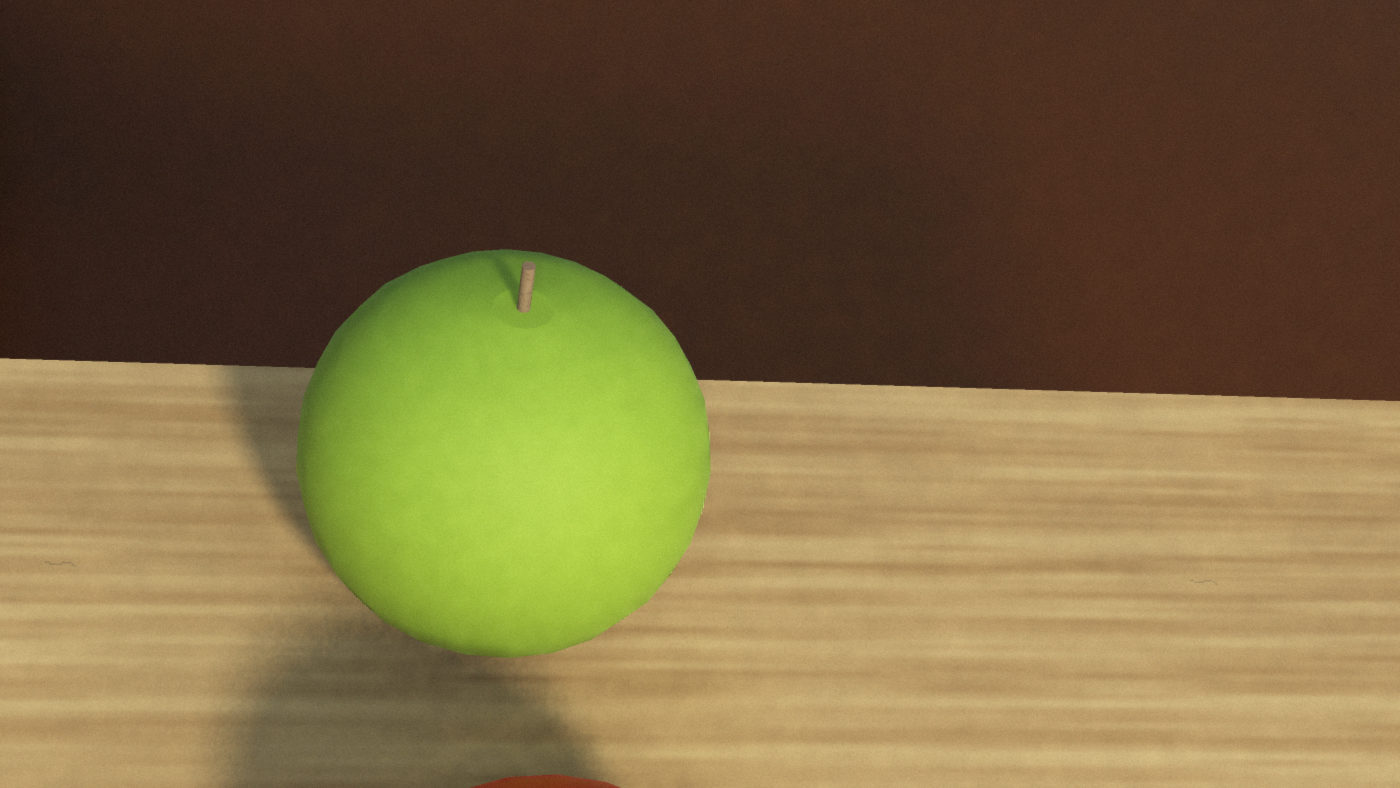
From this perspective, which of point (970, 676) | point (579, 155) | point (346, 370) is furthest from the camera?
point (579, 155)

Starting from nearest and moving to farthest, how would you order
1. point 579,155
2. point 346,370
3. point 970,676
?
point 346,370, point 970,676, point 579,155

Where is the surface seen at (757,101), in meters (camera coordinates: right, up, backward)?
(0.046, 0.235, -1.973)

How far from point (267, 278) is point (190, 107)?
207 millimetres

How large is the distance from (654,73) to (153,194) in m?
0.428

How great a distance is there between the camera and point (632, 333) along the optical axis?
1.509 feet

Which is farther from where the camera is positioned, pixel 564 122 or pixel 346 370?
pixel 564 122

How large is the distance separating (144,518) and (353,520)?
2.83 inches

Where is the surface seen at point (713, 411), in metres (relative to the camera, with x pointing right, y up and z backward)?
(0.003, -0.004, -0.551)

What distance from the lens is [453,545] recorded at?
1.451 feet

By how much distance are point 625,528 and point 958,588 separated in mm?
100

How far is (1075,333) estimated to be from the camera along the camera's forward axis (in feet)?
5.942

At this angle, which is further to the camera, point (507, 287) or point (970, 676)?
point (970, 676)

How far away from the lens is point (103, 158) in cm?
179.7

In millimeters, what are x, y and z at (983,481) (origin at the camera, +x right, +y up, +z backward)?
(63, -19, -547)

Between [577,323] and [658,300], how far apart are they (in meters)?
1.316

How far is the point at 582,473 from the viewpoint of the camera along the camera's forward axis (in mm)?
442

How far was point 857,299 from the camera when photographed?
1.803 metres

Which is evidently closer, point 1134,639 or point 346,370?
point 346,370

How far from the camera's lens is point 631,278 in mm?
1783

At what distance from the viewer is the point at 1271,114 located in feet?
6.788

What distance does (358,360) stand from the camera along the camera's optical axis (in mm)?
453

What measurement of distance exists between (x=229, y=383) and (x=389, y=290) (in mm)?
83
